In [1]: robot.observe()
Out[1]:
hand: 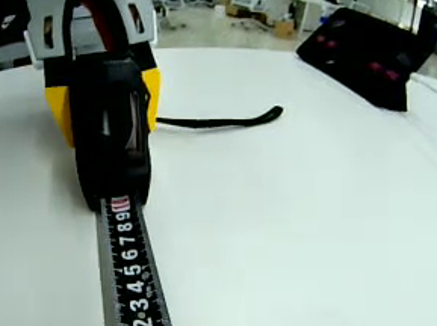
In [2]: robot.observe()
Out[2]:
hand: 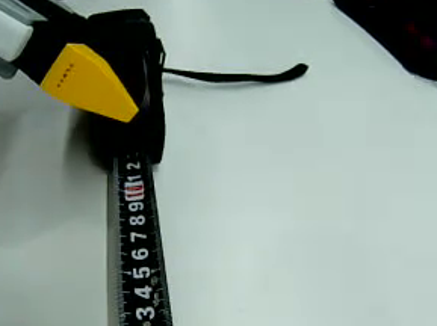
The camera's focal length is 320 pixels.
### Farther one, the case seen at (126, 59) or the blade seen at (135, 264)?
The case.

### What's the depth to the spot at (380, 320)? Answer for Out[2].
16 centimetres.

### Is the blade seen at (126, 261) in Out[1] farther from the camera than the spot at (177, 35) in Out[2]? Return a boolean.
False

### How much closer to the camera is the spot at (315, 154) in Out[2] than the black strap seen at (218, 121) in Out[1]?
5 centimetres.

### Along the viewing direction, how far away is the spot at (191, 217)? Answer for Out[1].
19 centimetres.

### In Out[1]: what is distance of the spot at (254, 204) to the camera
21 centimetres.

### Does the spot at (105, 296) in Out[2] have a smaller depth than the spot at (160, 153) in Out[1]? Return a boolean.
True

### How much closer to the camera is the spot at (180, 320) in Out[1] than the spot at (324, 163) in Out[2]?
9 centimetres.

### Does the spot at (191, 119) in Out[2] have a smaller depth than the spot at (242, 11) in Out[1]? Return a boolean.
True

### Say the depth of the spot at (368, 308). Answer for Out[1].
15 centimetres.

